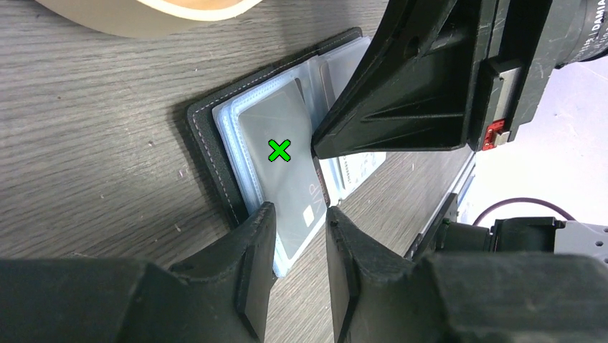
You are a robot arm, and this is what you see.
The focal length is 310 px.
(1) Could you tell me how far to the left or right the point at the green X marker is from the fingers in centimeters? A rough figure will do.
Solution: 1 centimetre left.
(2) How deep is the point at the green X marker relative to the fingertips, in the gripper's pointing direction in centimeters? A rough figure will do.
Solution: ~3 centimetres.
